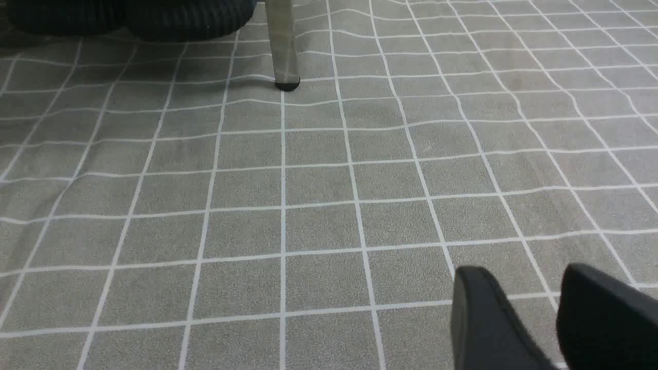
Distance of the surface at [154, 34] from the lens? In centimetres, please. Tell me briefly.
Maybe 36.8 centimetres.

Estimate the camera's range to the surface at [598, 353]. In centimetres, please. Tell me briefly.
That's 9.0 centimetres.

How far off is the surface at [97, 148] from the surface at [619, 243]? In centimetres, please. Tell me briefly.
Close to 36.1 centimetres.

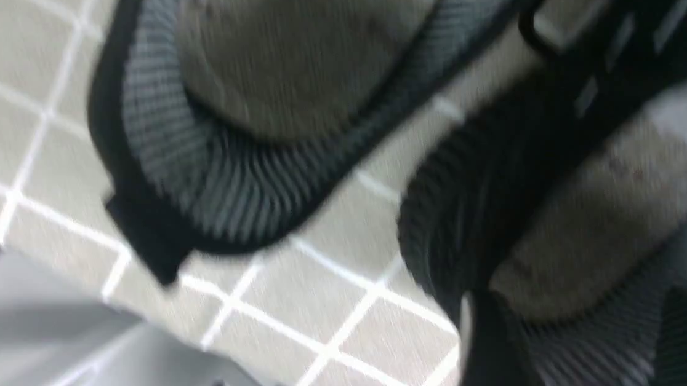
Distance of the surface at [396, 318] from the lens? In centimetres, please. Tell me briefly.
Maybe 23.8 centimetres.

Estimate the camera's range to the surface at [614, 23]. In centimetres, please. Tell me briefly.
That's 18.8 centimetres.

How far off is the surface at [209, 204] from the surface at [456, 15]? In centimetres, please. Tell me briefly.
Close to 11.1 centimetres.

